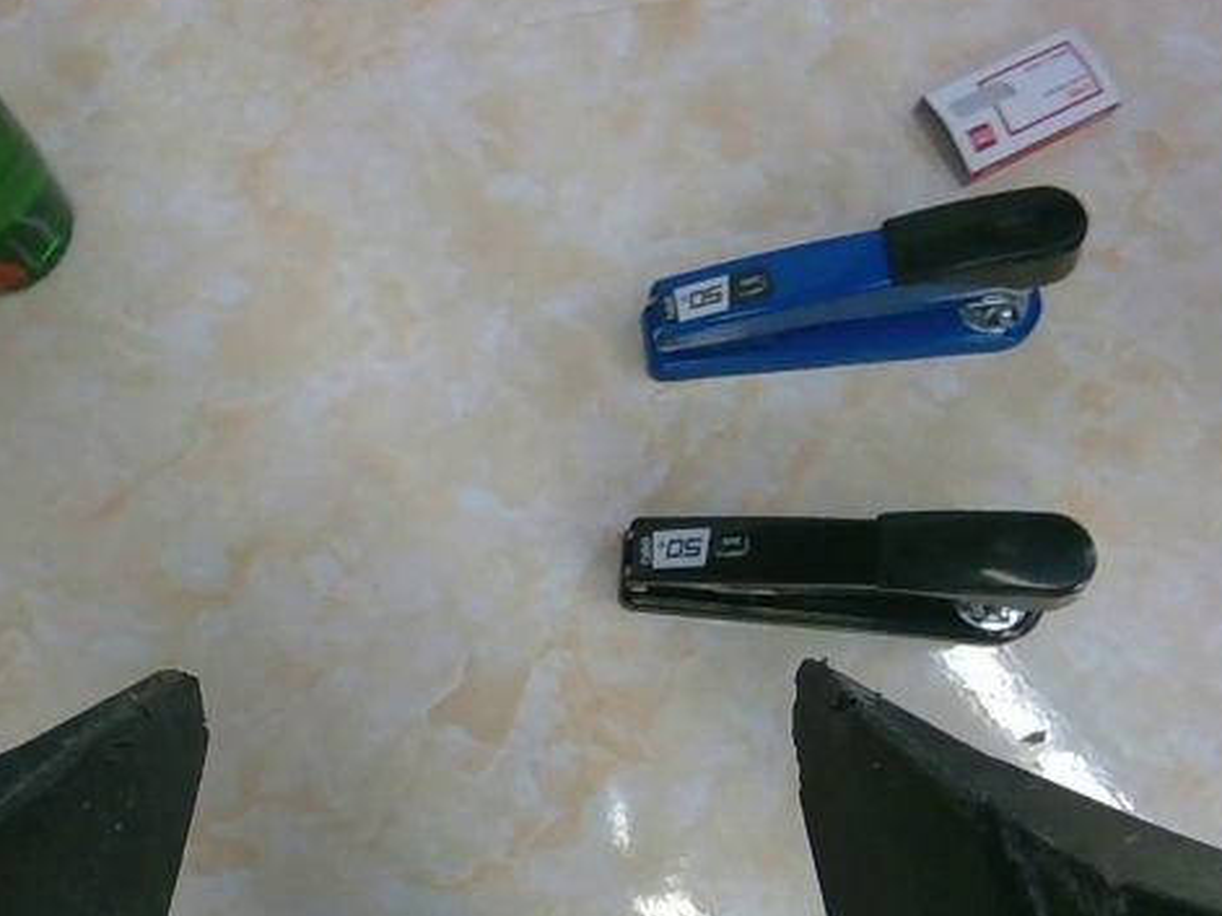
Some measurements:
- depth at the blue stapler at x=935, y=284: 13.6 inches
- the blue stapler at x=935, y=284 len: 5.8 inches
